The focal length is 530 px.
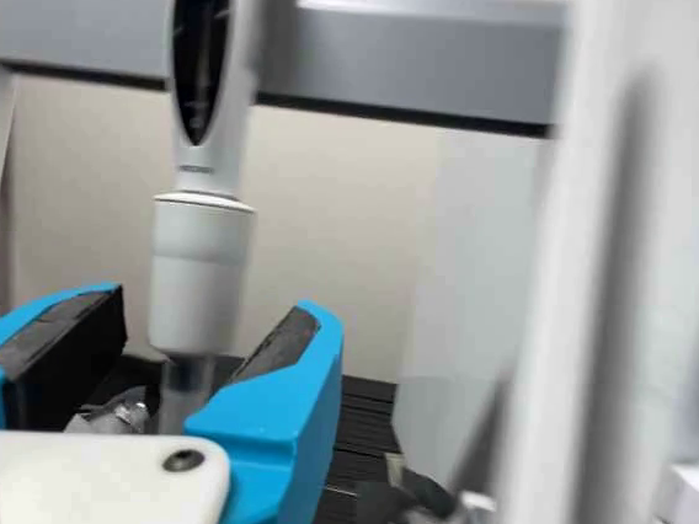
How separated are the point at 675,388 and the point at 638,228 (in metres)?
0.06

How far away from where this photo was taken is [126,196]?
0.90m

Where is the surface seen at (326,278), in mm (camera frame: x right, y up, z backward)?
(-39, -29, -915)

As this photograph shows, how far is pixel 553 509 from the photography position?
7.37 inches

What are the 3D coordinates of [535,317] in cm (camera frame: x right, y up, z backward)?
(6.7, -2.0, -19.4)

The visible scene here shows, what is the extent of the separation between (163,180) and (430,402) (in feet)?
2.09

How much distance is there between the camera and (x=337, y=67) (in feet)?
0.71

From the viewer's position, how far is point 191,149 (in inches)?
7.74

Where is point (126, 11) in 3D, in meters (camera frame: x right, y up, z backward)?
(-0.095, 0.106, -0.233)

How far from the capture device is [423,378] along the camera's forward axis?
0.45m

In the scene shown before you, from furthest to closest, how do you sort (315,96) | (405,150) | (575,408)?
1. (405,150)
2. (315,96)
3. (575,408)

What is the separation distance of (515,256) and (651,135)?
0.340 ft

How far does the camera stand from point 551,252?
19.3cm

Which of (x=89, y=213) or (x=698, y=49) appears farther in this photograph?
(x=89, y=213)

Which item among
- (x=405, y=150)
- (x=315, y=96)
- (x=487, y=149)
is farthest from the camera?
(x=405, y=150)

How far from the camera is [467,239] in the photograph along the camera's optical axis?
39.1 centimetres

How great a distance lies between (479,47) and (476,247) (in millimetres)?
179

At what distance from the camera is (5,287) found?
38.20 inches

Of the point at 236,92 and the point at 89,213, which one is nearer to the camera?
the point at 236,92

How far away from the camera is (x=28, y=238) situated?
0.94 meters

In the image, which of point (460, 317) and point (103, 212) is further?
point (103, 212)

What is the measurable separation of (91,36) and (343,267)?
68.8 cm

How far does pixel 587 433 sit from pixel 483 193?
184mm
